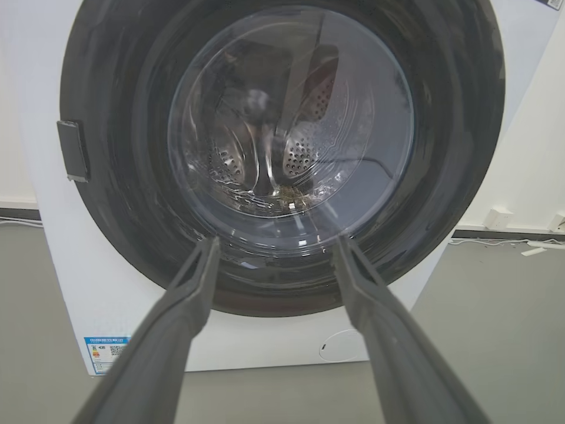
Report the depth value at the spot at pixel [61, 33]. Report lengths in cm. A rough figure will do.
25 cm

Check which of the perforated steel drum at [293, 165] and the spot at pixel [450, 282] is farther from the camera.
the spot at pixel [450, 282]

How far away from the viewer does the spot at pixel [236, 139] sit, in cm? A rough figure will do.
35 cm

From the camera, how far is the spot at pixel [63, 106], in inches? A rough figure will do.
10 in

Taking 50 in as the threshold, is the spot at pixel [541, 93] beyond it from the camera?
no

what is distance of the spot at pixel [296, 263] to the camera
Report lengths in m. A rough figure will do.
0.42 m

